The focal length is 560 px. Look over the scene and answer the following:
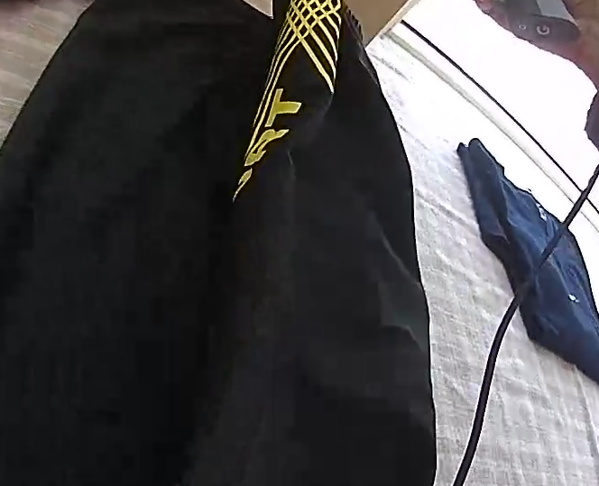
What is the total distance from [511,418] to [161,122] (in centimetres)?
31.7

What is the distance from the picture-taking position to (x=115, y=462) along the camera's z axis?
0.168 meters

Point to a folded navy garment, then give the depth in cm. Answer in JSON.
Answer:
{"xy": [566, 314], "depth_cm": 53.1}

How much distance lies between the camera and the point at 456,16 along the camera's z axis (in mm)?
736

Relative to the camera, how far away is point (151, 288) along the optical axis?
215 millimetres

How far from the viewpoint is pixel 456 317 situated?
0.399m

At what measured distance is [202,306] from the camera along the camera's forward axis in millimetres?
225

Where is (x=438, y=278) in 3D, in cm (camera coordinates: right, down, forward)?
(10.5, 2.3, 41.1)

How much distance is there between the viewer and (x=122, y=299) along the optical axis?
0.204m

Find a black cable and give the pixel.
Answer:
[504,325]

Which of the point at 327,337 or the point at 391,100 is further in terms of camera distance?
the point at 391,100

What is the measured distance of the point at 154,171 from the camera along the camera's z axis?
251mm

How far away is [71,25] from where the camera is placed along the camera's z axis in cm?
29.7

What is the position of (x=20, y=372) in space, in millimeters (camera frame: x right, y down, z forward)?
(-92, 41, 163)

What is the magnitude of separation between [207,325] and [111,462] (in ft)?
0.229

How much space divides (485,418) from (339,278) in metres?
0.164

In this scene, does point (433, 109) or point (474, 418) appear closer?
point (474, 418)

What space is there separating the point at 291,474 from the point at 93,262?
11.9 cm

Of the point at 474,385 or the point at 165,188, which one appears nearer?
the point at 165,188
